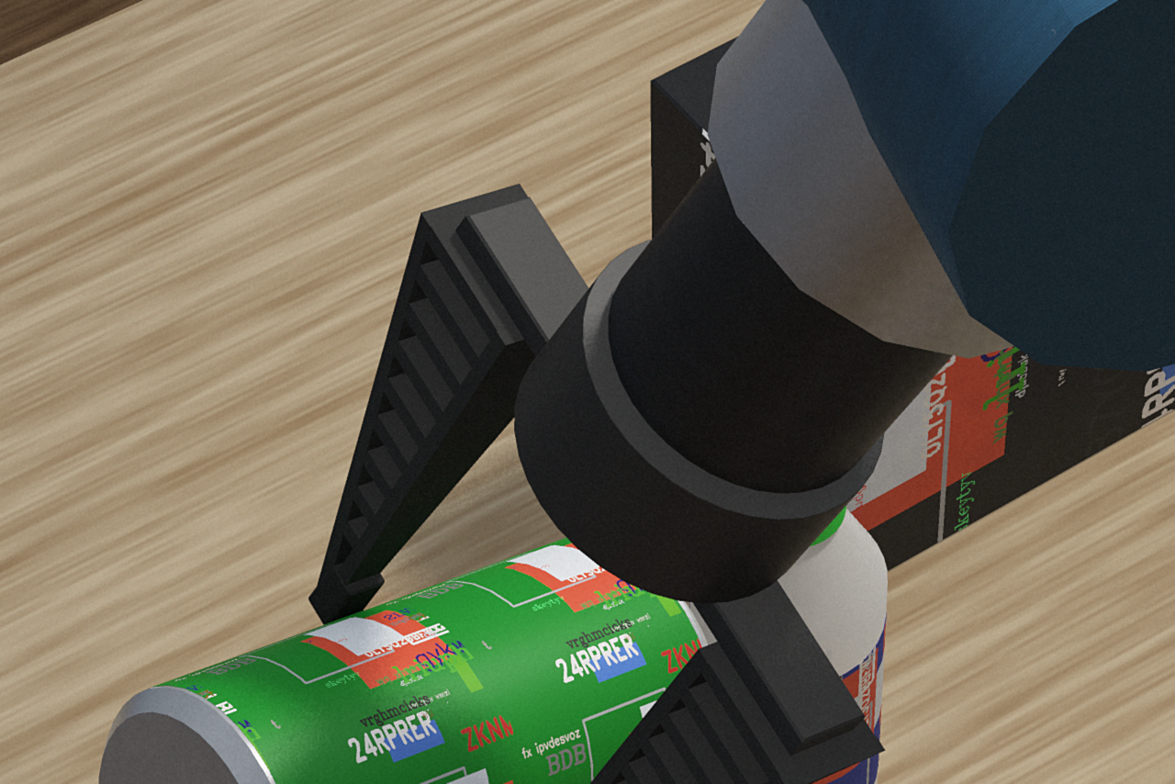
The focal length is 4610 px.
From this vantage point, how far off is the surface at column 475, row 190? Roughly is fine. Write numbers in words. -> fifty-nine inches
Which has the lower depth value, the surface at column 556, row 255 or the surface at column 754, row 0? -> the surface at column 556, row 255
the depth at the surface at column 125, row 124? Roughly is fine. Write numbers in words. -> sixty inches
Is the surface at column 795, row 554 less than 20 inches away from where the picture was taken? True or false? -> false
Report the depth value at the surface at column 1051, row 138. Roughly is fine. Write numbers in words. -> twenty-eight inches
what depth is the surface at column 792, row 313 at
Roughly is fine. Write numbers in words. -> thirty-two inches
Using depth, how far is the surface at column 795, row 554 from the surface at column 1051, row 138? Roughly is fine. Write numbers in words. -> seven inches
